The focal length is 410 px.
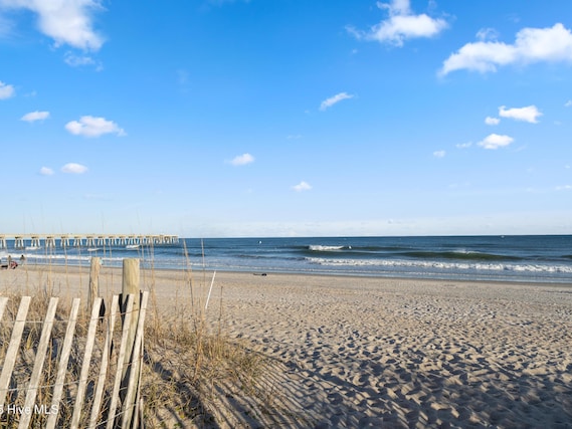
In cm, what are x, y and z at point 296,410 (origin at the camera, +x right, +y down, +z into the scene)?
(11, 204, 431)

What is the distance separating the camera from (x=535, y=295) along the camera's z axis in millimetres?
14803

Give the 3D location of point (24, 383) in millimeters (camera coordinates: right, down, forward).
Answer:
(-2467, 1597, 3922)

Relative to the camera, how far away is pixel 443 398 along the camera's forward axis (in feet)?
15.5

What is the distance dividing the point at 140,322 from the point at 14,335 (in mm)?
905

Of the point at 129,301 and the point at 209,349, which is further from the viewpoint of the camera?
the point at 209,349

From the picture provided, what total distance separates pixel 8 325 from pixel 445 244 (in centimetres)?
6718

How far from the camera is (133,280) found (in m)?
3.86

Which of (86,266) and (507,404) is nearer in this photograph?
(507,404)

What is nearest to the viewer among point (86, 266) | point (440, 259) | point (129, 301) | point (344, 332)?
point (129, 301)

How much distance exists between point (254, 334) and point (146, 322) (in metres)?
2.40

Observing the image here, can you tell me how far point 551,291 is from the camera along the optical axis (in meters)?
16.0

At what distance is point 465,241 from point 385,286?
6619 cm

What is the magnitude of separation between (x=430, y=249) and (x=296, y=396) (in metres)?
50.4

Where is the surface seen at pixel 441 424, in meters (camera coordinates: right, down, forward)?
(1.55, 2.09, 4.11)

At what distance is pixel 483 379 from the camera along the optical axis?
533cm

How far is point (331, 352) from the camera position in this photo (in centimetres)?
660

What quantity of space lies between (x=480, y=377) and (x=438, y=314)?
5205 mm

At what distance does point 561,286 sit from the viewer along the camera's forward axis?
713 inches

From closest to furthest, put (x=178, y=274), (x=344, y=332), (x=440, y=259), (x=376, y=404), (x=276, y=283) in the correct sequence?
(x=376, y=404) < (x=344, y=332) < (x=276, y=283) < (x=178, y=274) < (x=440, y=259)

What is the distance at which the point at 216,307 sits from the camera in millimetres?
10908

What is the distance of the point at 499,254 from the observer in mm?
42332

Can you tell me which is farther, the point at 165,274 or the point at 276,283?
the point at 165,274
